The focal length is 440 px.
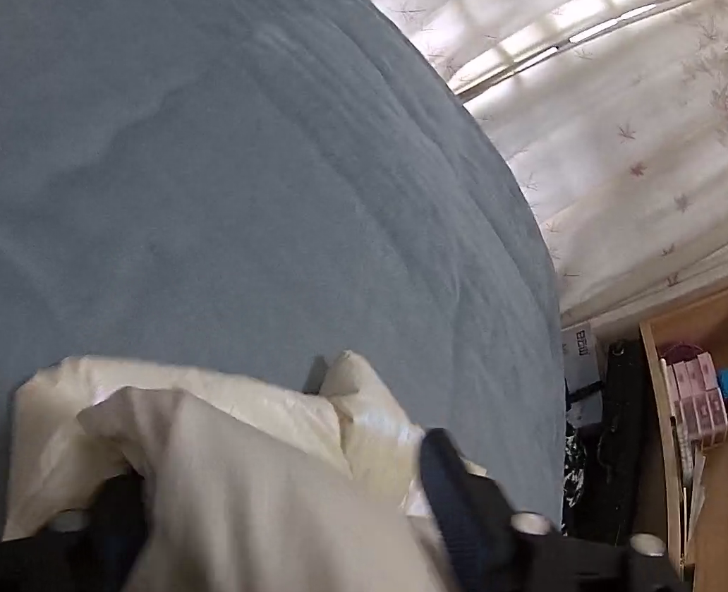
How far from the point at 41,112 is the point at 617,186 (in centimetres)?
138.4

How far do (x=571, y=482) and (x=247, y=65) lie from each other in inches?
47.85

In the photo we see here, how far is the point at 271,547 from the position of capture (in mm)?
79

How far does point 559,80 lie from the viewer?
1014mm

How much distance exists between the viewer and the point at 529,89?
3.504ft

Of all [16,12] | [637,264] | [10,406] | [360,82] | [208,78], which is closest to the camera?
[10,406]

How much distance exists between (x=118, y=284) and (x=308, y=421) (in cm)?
15.6

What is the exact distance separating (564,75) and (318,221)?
3.263ft

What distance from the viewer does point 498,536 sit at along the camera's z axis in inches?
2.93

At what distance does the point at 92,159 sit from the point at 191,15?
246 mm

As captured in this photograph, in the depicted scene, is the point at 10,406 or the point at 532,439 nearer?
the point at 10,406

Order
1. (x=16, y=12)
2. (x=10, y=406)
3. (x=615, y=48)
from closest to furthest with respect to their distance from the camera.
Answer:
(x=10, y=406)
(x=16, y=12)
(x=615, y=48)

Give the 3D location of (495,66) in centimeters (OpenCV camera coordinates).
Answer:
(38.7, -63.5, 105.7)

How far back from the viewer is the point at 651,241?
1.110 m

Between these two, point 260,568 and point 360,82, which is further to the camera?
point 360,82

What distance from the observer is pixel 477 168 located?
0.951 meters

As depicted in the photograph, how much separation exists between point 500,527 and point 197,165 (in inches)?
13.18

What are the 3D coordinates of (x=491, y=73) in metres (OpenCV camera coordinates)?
(0.377, -0.620, 1.075)

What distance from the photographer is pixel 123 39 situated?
29.7 centimetres

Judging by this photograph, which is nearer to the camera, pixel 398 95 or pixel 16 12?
pixel 16 12

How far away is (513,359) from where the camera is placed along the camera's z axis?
73.3 cm

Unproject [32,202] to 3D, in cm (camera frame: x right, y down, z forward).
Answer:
(-20.0, -6.2, 20.7)

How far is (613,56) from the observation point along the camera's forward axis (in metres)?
0.900
